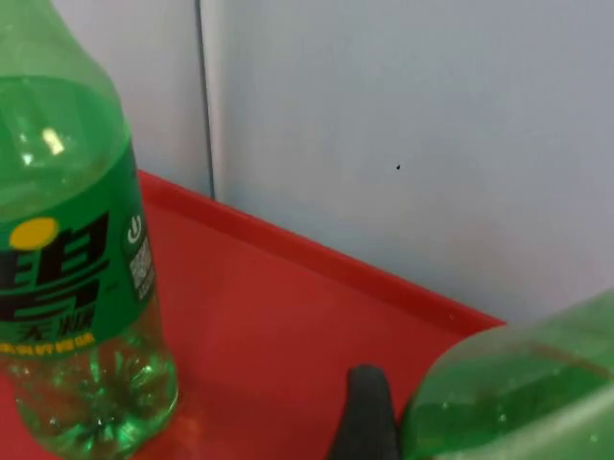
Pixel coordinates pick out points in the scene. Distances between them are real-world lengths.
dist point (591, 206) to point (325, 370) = 145 mm
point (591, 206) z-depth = 250 mm
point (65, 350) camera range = 183 mm
